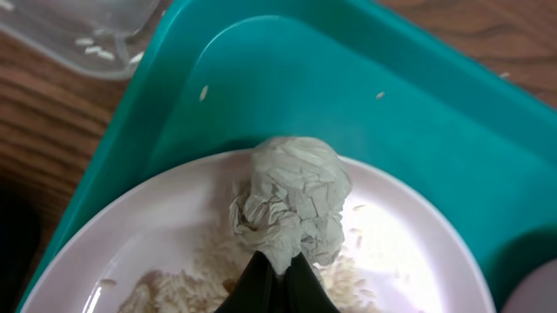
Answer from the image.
**Question:** Hit the plate at (137, 239) sideways toward the farthest side edge of the frame. Which way is that, right or left?
**Answer:** right

**Question:** Someone sharing the camera's viewpoint is told to glance toward the plate at (137, 239). With 12 o'clock straight ahead, should they glance nearer 3 o'clock or 9 o'clock?
**Answer:** 9 o'clock

